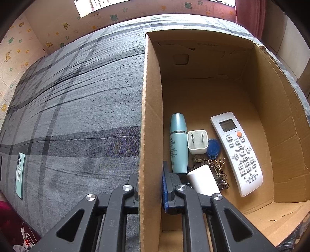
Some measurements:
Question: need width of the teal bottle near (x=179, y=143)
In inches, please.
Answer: 0.9 inches

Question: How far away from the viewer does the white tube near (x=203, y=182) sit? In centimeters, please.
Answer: 11.8 centimeters

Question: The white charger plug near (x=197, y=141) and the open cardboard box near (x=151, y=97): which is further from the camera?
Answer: the white charger plug

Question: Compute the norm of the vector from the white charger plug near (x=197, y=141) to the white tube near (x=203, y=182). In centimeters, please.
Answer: 5.5 centimeters

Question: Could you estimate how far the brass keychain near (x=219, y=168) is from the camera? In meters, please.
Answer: 0.141 meters

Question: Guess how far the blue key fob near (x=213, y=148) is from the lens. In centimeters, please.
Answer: 16.4 centimeters

